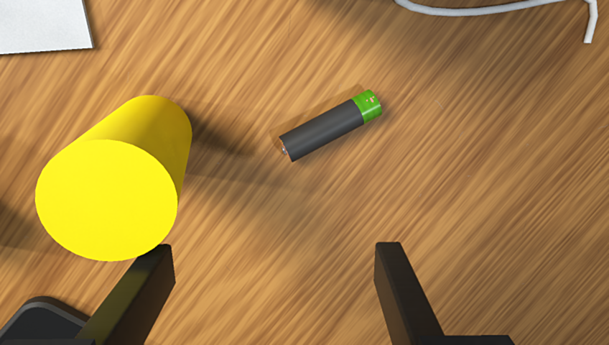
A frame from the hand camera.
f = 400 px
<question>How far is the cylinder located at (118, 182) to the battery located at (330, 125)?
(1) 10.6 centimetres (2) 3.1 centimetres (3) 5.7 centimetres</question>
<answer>(1) 10.6 centimetres</answer>
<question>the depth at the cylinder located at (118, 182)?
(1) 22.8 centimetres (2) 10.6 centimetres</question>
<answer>(2) 10.6 centimetres</answer>
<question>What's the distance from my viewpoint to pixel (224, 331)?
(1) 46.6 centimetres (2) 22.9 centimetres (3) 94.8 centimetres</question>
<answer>(2) 22.9 centimetres</answer>
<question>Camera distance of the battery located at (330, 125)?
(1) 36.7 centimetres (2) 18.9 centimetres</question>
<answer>(2) 18.9 centimetres</answer>
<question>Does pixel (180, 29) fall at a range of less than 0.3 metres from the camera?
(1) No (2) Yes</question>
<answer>(2) Yes</answer>
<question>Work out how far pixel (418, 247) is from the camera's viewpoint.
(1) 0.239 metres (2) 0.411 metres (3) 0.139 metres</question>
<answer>(1) 0.239 metres</answer>
